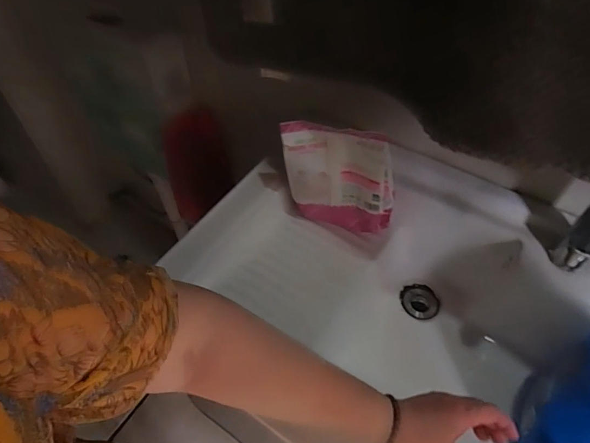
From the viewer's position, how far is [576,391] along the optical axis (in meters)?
0.52

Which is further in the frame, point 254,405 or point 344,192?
point 344,192

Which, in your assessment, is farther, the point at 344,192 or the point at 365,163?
the point at 344,192

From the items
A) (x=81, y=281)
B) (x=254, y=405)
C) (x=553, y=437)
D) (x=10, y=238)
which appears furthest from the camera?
(x=553, y=437)

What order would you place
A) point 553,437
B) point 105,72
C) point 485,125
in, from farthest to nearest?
point 105,72
point 553,437
point 485,125

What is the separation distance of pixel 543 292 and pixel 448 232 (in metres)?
0.17

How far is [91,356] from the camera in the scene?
0.22m

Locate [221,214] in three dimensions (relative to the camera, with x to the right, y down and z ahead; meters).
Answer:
(-0.117, -0.011, 0.662)

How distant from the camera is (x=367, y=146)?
0.59 meters

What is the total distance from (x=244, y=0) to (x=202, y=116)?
438 millimetres

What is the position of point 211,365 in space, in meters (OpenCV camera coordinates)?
(-0.073, 0.125, 0.359)

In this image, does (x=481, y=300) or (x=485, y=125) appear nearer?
(x=485, y=125)

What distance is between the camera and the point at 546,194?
26.02 inches

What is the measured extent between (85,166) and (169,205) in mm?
473

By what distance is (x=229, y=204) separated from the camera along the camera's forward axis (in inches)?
26.71

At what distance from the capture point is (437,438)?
400 mm

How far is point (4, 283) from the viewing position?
17.9 cm

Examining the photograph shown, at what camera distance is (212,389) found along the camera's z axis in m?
0.37

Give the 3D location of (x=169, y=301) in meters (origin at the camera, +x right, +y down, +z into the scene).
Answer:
(-0.092, 0.058, 0.302)

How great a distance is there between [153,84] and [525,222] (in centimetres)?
75.3

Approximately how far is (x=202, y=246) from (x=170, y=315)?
333 mm

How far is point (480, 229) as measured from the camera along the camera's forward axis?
708 mm
